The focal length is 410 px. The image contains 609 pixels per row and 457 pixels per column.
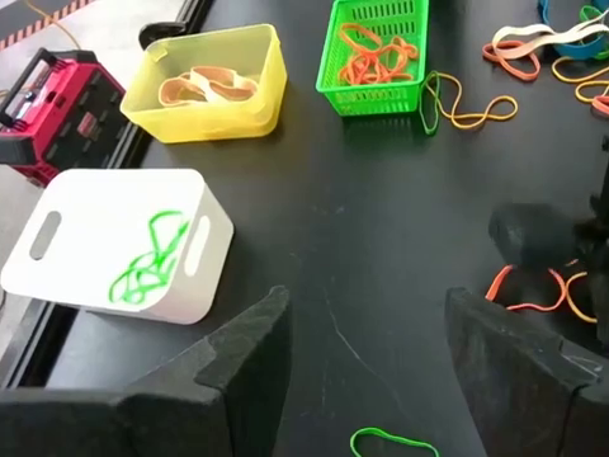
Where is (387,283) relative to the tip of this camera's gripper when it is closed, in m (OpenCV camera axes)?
(0.059, 0.031, 0.267)

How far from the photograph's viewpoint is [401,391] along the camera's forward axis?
1.081 ft

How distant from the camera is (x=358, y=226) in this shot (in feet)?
1.352

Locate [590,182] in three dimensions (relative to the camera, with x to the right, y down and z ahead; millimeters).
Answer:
(263, -43, 358)

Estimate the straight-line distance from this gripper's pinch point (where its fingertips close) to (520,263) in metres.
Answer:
0.186

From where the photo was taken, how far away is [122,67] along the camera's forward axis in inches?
87.05

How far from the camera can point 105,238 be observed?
0.495 metres

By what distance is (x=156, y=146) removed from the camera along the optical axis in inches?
22.13

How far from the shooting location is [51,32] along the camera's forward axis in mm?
2611

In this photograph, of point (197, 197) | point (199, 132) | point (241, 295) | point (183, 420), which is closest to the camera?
point (183, 420)

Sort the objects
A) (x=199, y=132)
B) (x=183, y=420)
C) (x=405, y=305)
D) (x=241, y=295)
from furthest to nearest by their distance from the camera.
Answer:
(x=199, y=132) → (x=241, y=295) → (x=405, y=305) → (x=183, y=420)

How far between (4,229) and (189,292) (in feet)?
6.376

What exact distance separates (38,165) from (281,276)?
4.813 feet

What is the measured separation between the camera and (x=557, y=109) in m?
0.401

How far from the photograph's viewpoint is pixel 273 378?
3.29 inches

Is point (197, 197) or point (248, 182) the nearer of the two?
point (197, 197)

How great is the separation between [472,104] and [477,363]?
1.363 ft

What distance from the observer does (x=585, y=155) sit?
0.370 metres

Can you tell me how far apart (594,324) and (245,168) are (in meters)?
0.383

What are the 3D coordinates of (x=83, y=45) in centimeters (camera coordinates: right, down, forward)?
(-125.9, -104.7, 243.1)

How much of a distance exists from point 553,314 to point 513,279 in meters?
0.041

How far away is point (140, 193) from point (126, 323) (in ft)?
0.455

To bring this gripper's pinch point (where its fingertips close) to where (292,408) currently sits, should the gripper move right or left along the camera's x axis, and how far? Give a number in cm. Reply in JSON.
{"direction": "left", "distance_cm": 2.8}

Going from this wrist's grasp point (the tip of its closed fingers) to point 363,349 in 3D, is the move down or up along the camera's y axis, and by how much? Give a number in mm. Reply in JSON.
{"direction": "down", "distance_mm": 86}

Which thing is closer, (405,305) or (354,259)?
(405,305)

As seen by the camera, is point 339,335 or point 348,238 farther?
point 348,238

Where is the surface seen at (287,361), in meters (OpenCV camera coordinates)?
(-0.004, 0.031, 0.095)
